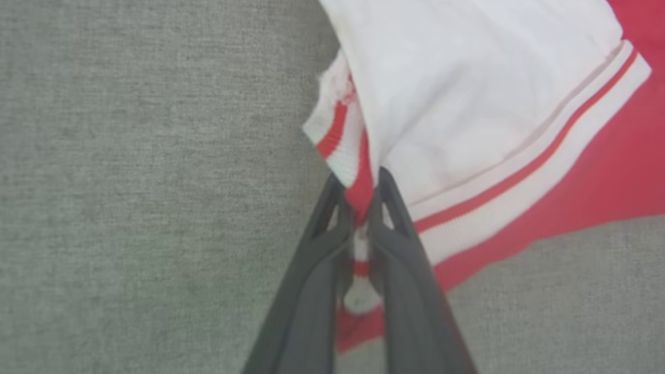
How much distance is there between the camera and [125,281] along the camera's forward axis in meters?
0.15

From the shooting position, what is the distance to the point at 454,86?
0.456 ft

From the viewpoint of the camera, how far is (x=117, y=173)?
0.15 meters

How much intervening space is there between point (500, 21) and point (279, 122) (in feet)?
0.33

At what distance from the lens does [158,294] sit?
0.15 m

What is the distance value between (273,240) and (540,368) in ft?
0.43

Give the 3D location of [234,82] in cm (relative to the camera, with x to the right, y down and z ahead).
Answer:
(-3.8, -4.1, 15.2)

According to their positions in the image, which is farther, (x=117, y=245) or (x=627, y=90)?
(x=627, y=90)

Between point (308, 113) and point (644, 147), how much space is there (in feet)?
0.53

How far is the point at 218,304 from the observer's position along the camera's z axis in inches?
5.92

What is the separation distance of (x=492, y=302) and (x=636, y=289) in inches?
3.12

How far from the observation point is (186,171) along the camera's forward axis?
0.488ft

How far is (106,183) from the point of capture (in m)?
0.14

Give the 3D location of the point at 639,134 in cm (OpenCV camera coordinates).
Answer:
(14.7, -2.4, 16.9)

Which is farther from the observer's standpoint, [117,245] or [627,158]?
[627,158]

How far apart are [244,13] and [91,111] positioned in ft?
0.22

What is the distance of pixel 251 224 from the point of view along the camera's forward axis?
0.498ft

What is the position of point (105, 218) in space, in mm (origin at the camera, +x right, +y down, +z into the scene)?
(-79, 11, 145)

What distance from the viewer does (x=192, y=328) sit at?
14.9 cm

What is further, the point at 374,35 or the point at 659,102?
the point at 659,102

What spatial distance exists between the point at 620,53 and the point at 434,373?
192mm
